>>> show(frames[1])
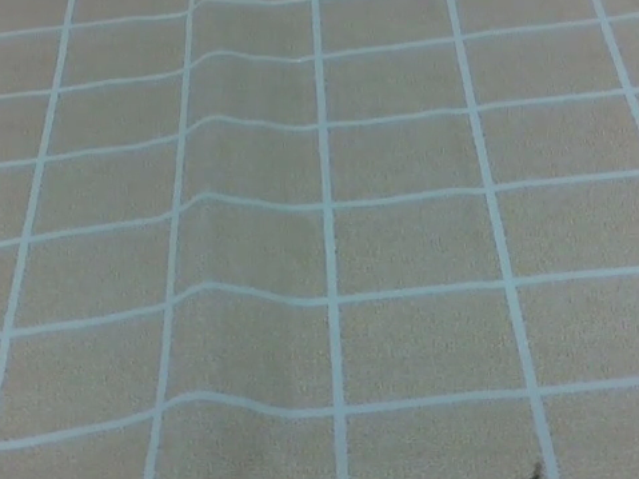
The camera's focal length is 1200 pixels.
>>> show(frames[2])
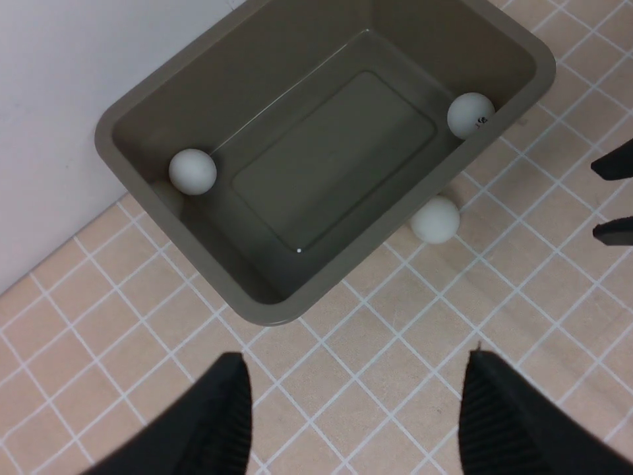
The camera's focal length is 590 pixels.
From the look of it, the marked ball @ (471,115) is 49cm from the camera.
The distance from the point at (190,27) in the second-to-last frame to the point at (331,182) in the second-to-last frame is 10cm.
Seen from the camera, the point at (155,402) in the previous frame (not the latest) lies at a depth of 29cm.
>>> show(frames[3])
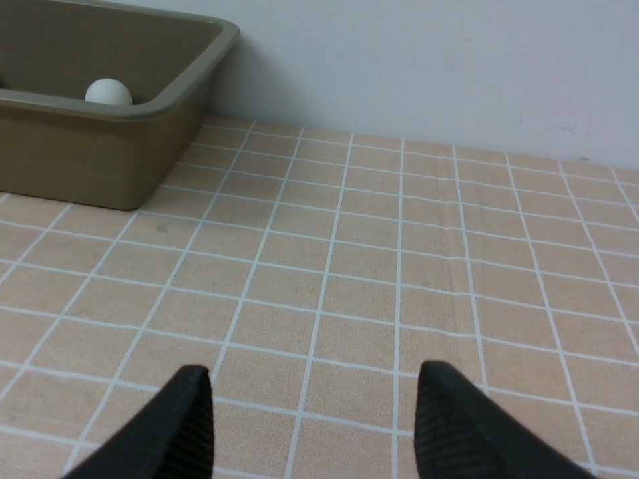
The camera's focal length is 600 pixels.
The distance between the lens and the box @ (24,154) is 40cm.
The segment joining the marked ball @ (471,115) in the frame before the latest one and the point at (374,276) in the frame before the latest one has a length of 15cm.
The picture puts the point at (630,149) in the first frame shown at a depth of 35cm.
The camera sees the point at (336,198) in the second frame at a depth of 51cm.
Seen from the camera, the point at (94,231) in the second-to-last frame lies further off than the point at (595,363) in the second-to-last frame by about 8cm.
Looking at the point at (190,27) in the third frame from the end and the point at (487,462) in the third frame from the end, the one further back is the point at (190,27) in the third frame from the end.
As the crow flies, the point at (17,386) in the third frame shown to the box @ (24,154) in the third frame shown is 18cm.
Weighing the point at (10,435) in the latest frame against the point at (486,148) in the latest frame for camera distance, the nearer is the point at (10,435) in the latest frame.
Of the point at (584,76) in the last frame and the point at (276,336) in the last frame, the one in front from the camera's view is the point at (276,336) in the last frame.
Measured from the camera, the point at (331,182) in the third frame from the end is 35cm away.
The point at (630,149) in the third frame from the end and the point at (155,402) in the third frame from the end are 16cm apart.
